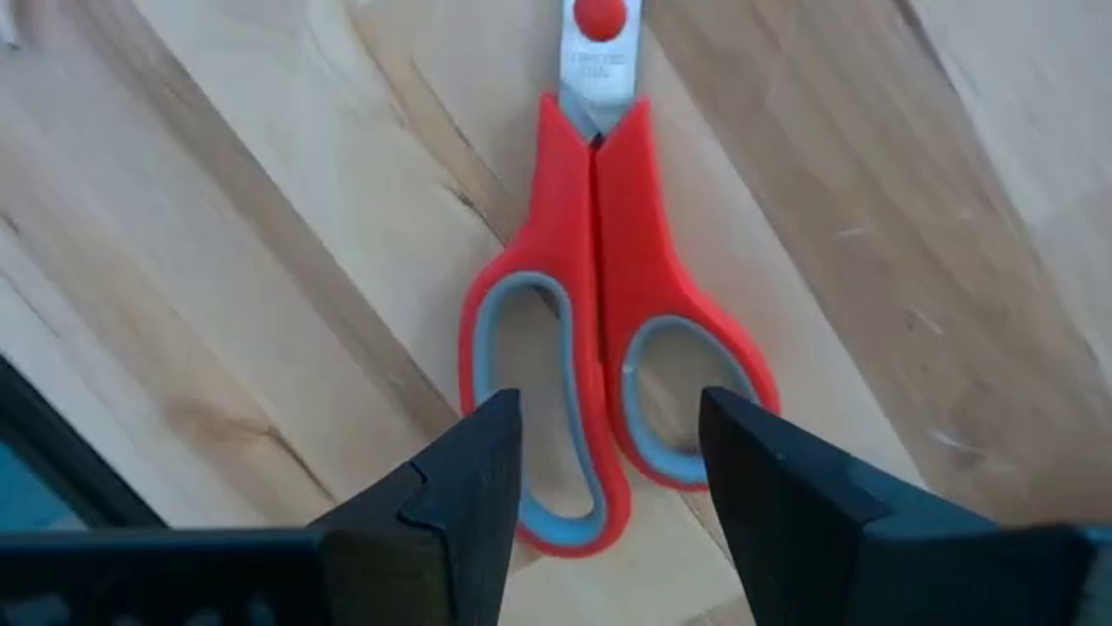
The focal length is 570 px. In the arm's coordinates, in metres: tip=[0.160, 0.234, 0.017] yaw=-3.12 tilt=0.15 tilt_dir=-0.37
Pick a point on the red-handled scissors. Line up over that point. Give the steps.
Red-handled scissors: pixel (593, 253)
Spot straight below the gripper: (626, 368)
Gap right in the image ≈ -0.007 m
Gap up in the image ≈ 0.026 m
Image right, in the arm's axes = (cos(yaw), sin(yaw)) = (cos(-3.12), sin(-3.12)) = (-1.000, -0.022)
Image up, in the arm's axes = (-sin(yaw), cos(yaw)) = (0.022, -1.000)
Move = gap right × image right + gap up × image up = -0.007 × (-1.000, -0.022) + 0.026 × (0.022, -1.000) = (0.008, -0.026) m
Target = tip + move = (0.160, 0.234) + (0.008, -0.026) = (0.168, 0.208) m
Length of the move = √(0.008² + (-0.026)²) = 0.027 m
Already lined up (within 0.02 m)? 0.027 ≥ 0.02, so no
